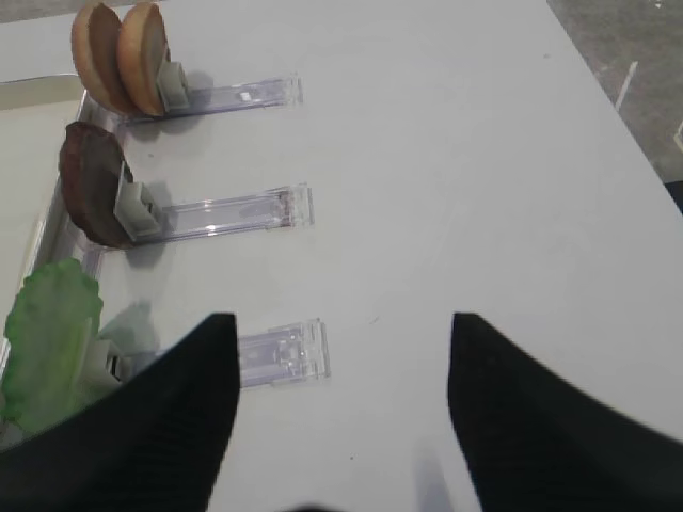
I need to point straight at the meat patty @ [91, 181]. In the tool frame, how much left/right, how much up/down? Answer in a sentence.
To center the meat patty @ [91, 181] on the tool axis, the gripper moves 16.7 cm to the left and 2.5 cm down.

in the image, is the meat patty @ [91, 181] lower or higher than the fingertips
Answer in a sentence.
The meat patty @ [91, 181] is higher in the image.

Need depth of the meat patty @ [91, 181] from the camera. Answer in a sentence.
The camera sees the meat patty @ [91, 181] at a depth of 34.9 cm.

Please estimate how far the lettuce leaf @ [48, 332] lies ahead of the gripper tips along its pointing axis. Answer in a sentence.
In the pointing direction, the distance still to close between the jaws and the lettuce leaf @ [48, 332] is 13.7 cm.

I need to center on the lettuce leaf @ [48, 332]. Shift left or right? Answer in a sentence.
With respect to the fingers, the lettuce leaf @ [48, 332] is located on the left.

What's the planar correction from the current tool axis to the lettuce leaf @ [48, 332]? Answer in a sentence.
In the gripper's frame, pointing the fingers straight at the lettuce leaf @ [48, 332] calls for a shift of 15.6 cm to the left and 8.0 cm down.

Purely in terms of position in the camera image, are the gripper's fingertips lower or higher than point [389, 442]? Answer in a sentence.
In the camera image, the gripper's fingertips appear higher than point [389, 442].

